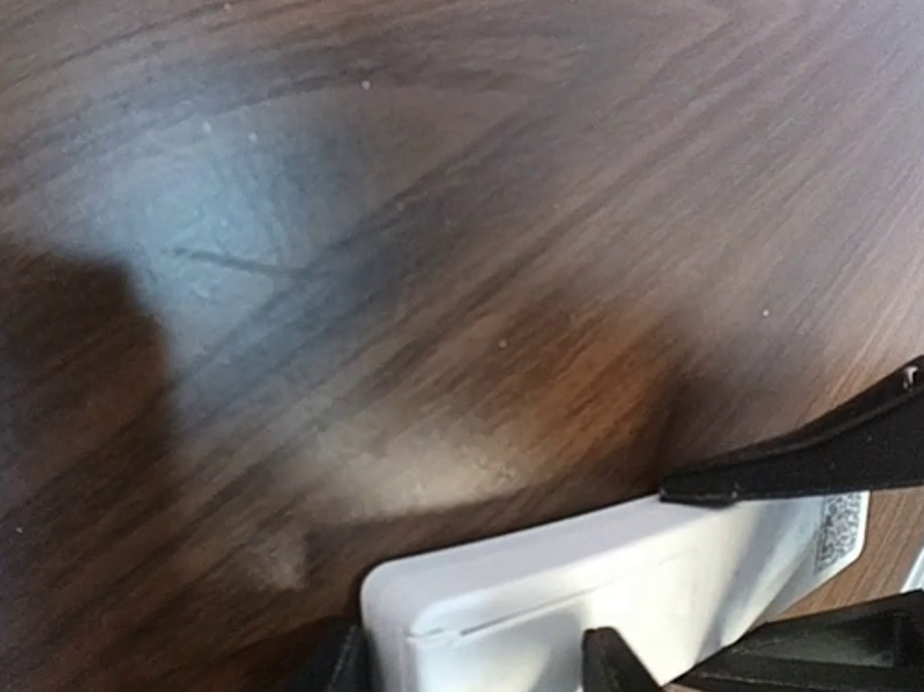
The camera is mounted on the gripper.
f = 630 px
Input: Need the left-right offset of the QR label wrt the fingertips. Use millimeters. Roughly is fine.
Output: 101 mm to the right
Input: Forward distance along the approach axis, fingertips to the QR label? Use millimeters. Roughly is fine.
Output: Roughly 46 mm
